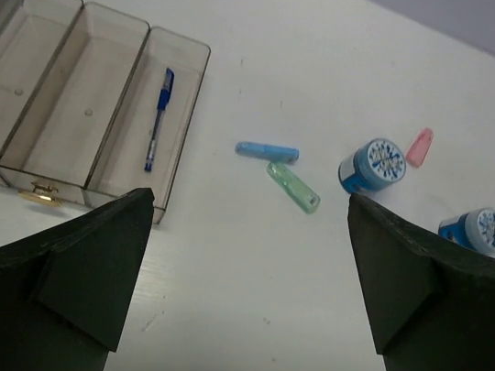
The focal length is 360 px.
How much do the fingers need to go left or right to get in line with the blue pen seen at column 168, row 82?
12.2 cm left.
What's the approach-axis offset to the blue pen seen at column 168, row 82 from the fingertips?
About 29.6 cm.
